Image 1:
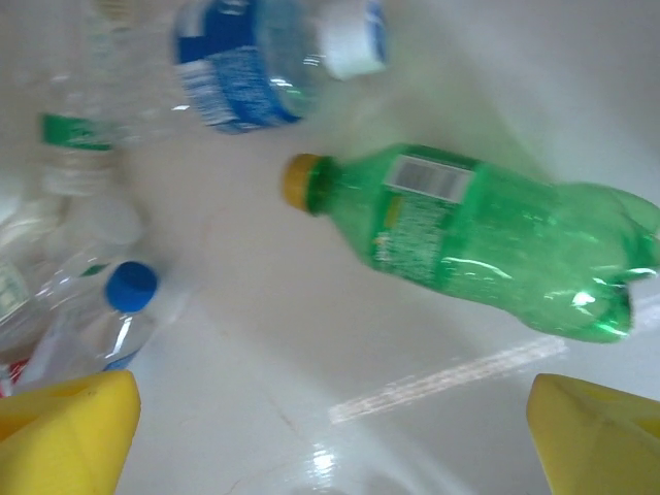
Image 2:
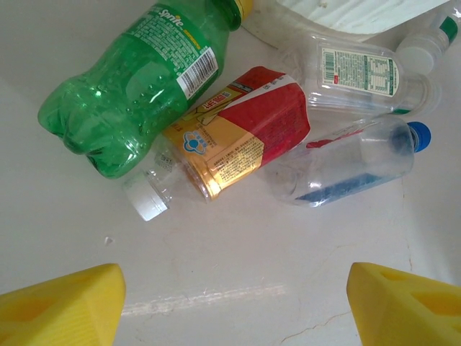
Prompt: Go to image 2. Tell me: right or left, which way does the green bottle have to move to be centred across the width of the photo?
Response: right

